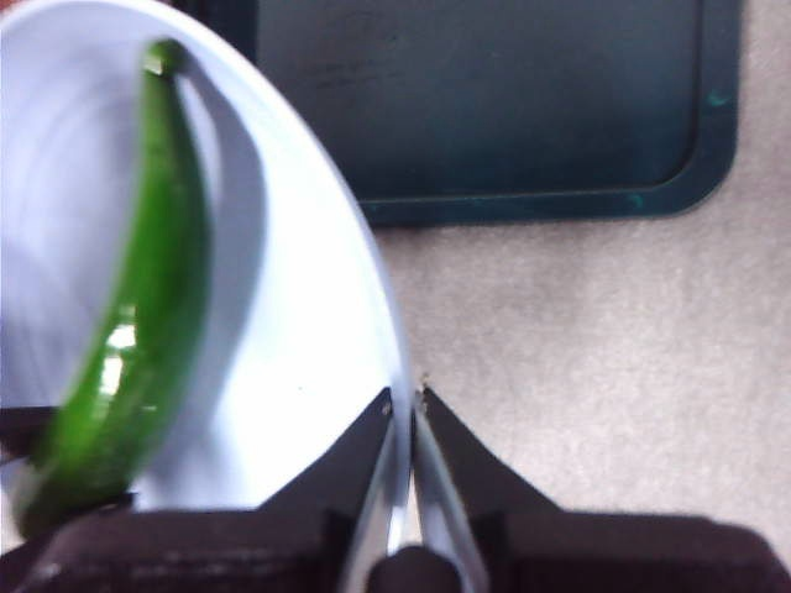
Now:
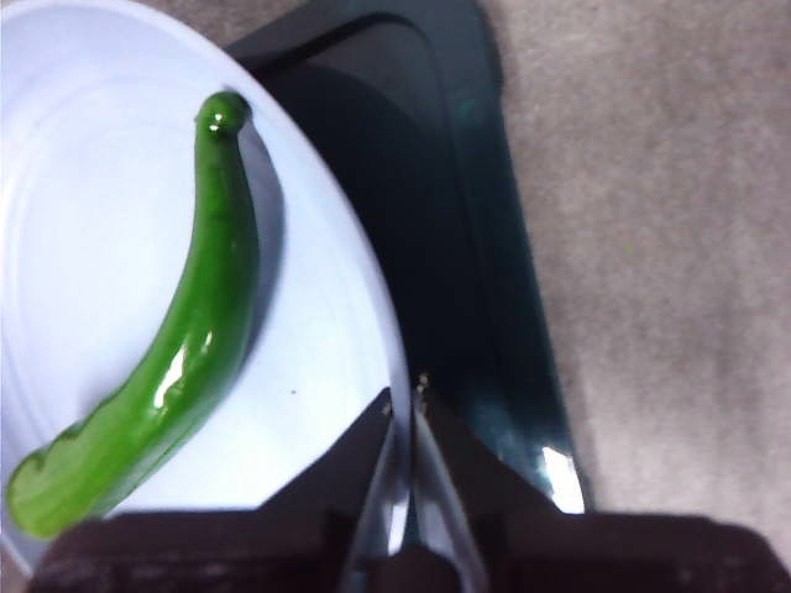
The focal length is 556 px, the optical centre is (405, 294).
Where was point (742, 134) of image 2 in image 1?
out of view
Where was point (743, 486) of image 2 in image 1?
out of view
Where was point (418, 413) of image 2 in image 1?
on the gripper
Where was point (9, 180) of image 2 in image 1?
out of view
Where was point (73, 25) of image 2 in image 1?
out of view
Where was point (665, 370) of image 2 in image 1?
out of view
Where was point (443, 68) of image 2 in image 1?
out of view
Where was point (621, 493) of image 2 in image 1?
[760, 132]
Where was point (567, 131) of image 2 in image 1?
out of view
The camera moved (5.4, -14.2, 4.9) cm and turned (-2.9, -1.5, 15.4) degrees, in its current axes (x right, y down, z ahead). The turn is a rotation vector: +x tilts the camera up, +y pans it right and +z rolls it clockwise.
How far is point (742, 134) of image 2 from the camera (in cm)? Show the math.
Same point in image 1: out of view, so can't triangulate
Depth by eye: about 11.1 cm
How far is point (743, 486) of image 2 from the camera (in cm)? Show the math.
Same point in image 1: out of view, so can't triangulate
Depth by eye: about 12.1 cm
